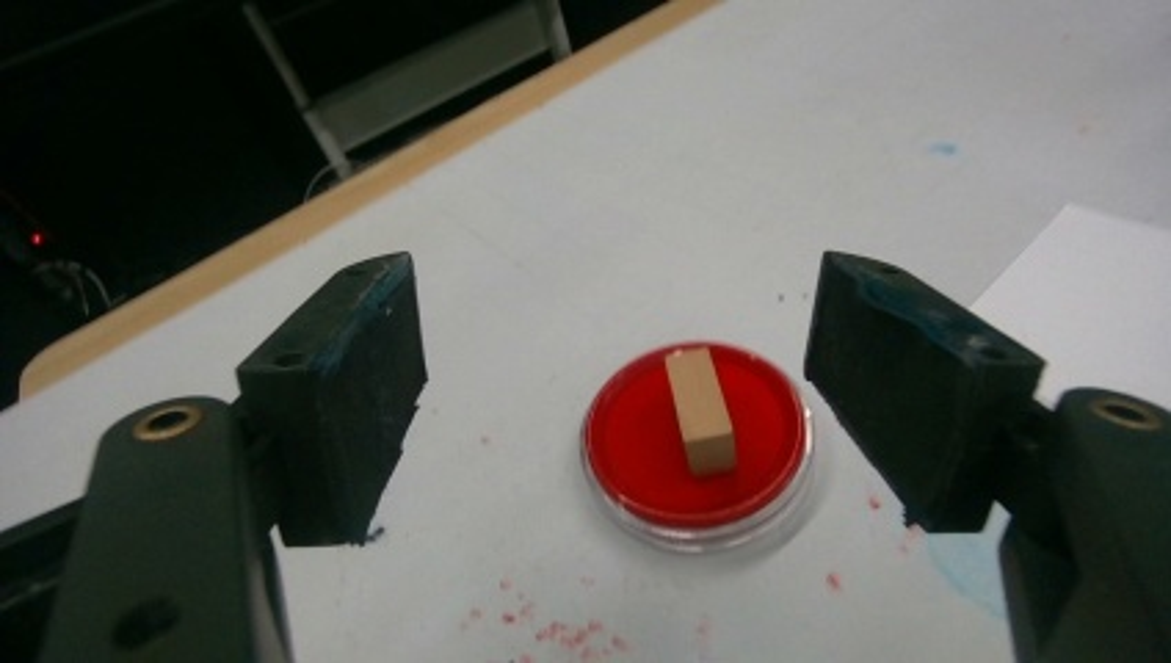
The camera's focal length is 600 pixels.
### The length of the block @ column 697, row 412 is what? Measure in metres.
approximately 0.041 meters

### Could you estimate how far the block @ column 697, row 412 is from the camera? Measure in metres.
approximately 0.183 meters

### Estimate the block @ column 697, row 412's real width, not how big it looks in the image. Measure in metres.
approximately 0.014 meters

